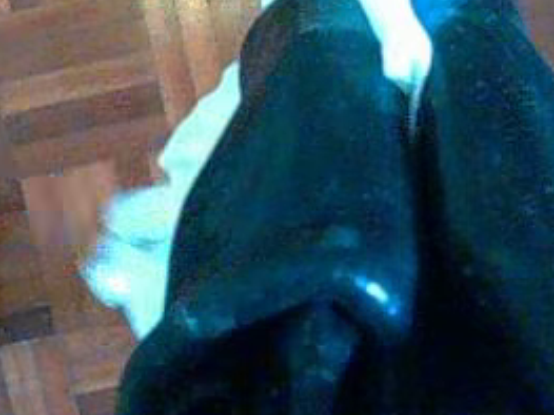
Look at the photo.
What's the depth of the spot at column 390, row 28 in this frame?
7.1 cm
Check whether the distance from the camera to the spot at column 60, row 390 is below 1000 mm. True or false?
True
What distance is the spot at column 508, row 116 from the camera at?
6.0 cm
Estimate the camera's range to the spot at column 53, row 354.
71.3 cm
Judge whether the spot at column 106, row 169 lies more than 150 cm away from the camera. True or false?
False
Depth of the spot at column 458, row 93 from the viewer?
6.2 cm
